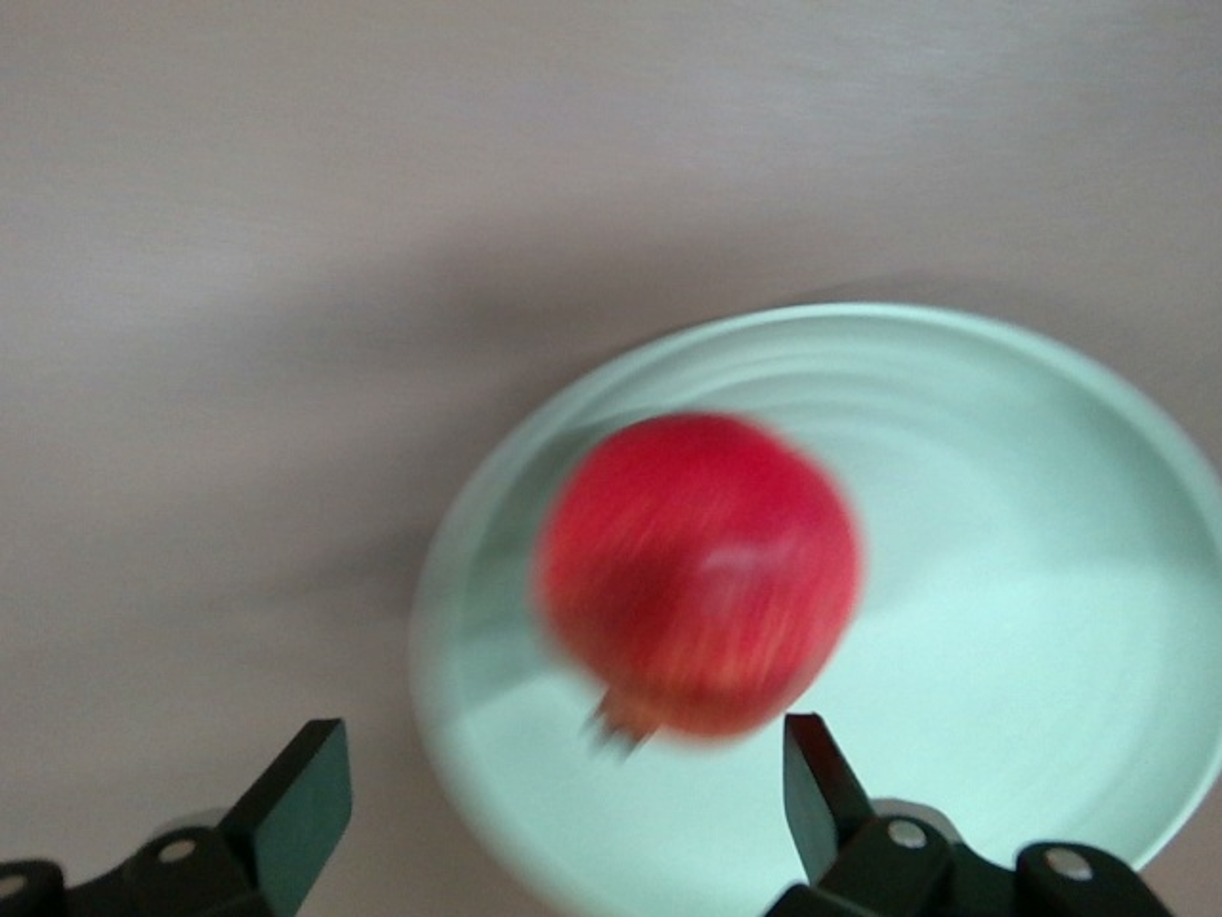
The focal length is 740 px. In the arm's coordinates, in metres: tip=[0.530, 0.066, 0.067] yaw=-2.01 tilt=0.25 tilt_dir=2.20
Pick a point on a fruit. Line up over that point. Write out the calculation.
Fruit: pixel (697, 575)
Spot straight below the gripper: (577, 689)
Gap right in the image ≈ 0.028 m
Gap up in the image ≈ 0.036 m
Image right, in the arm's axes = (cos(yaw), sin(yaw)) = (cos(-2.01), sin(-2.01)) = (-0.425, -0.905)
Image up, in the arm's axes = (-sin(yaw), cos(yaw)) = (0.905, -0.425)
Move = gap right * image right + gap up * image up = 0.028 * (-0.425, -0.905) + 0.036 * (0.905, -0.425) = (0.021, -0.041) m
Goal = tip + move = (0.530, 0.066) + (0.021, -0.041) = (0.551, 0.025) m
Distance to move = sqrt(0.021^2 + (-0.041)^2) = 0.046 m
Lined up before moving (within 0.02 m)? 0.046 >= 0.02, so no
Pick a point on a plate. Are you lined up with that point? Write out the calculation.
Plate: pixel (1012, 554)
Spot straight below the gripper: (577, 689)
Gap right in the image ≈ 0.117 m
Gap up in the image ≈ 0.015 m
Image right, in the arm's axes = (cos(yaw), sin(yaw)) = (cos(-2.01), sin(-2.01)) = (-0.425, -0.905)
Image up, in the arm's axes = (-sin(yaw), cos(yaw)) = (0.905, -0.425)
Move = gap right * image right + gap up * image up = 0.117 * (-0.425, -0.905) + 0.015 * (0.905, -0.425) = (-0.036, -0.112) m
Goal = tip + move = (0.530, 0.066) + (-0.036, -0.112) = (0.494, -0.046) m
Distance to move = sqrt((-0.036)^2 + (-0.112)^2) = 0.118 m
Lined up (within 0.02 m)? 0.118 >= 0.02, so no
